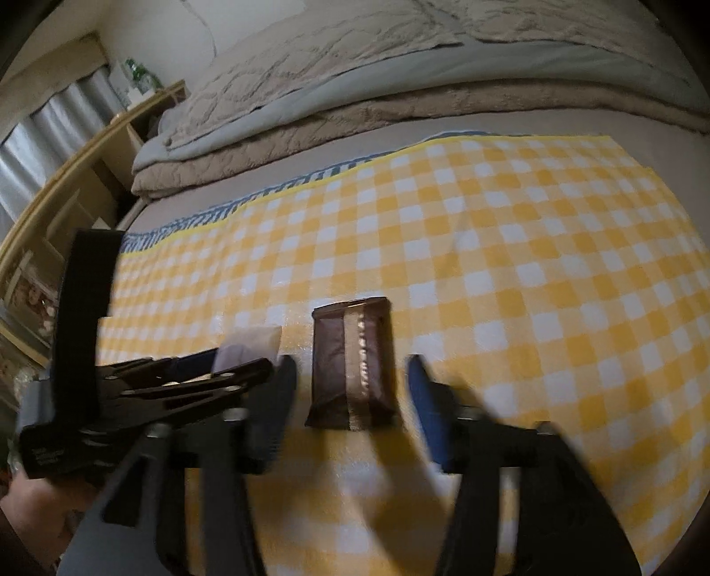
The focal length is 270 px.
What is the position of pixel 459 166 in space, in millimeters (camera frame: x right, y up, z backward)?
(104, 117, -225)

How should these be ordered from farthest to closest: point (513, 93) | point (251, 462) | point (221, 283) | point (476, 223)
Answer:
point (513, 93)
point (221, 283)
point (476, 223)
point (251, 462)

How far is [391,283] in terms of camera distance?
0.190 meters

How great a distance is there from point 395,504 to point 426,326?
0.352 feet

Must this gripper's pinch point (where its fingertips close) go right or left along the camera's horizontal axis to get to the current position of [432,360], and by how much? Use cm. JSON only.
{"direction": "right", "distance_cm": 4.7}

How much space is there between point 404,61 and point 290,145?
262 mm

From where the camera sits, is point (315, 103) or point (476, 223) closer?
point (476, 223)

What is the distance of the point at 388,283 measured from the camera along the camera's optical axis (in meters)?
0.191

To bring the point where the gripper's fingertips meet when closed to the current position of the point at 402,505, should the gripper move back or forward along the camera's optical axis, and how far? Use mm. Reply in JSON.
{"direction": "back", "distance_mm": 21}

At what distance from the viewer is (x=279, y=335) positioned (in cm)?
20.3

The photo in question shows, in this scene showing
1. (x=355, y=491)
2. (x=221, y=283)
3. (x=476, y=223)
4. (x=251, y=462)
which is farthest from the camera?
(x=221, y=283)

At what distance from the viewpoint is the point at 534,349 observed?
0.128 m

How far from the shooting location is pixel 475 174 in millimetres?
215

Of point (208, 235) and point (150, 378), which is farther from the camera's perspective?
point (208, 235)

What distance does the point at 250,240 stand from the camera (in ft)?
0.941

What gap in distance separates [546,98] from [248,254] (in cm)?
52.2

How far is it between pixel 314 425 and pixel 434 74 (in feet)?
1.600

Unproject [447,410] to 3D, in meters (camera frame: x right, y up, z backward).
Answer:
(0.031, -0.038, -0.077)

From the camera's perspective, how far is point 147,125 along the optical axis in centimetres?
61.5

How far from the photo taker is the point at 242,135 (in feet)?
1.509

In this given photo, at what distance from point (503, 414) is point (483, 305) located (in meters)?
0.068

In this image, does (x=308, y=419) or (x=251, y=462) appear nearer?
(x=251, y=462)

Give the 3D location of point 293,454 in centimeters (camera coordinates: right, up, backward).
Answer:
(-3.4, -10.2, -14.6)

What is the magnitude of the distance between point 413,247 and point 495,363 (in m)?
0.105

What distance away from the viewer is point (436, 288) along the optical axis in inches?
6.90

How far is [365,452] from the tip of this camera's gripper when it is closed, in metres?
0.054

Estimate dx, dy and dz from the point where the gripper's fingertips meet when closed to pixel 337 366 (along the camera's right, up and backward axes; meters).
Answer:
(-0.007, -0.007, -0.026)
